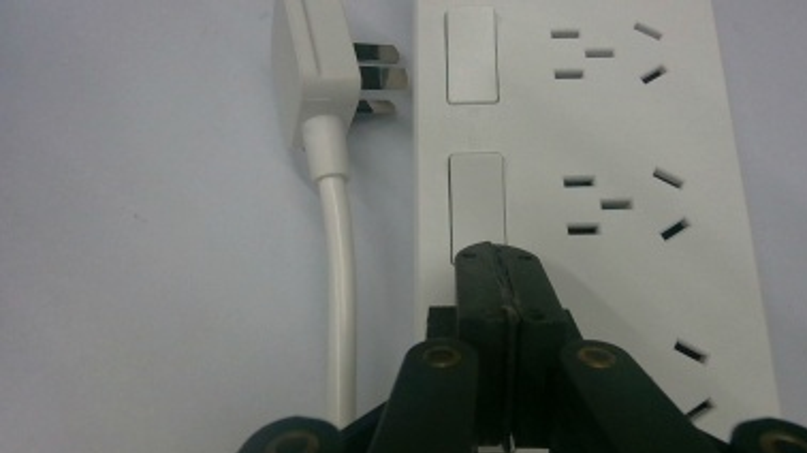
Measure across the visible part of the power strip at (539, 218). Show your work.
Real span ≈ 8.2 cm
Opposite edges: (418, 220), (745, 217)
Apparent span = √((745 - 418)² + (220 - 217)²) = 327 px
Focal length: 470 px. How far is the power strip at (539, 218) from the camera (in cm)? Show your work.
Distance from the camera = focal length · real span / apparent span = 470 · 8.2 / 327 = 11.8 cm
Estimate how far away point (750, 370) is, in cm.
10.6
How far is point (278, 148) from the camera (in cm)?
15.2
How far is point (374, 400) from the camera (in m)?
0.132
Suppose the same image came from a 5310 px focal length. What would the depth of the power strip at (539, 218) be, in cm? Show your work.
Distance from the camera = focal length · real span / apparent span = 5310 · 8.2 / 327 = 133.2 cm
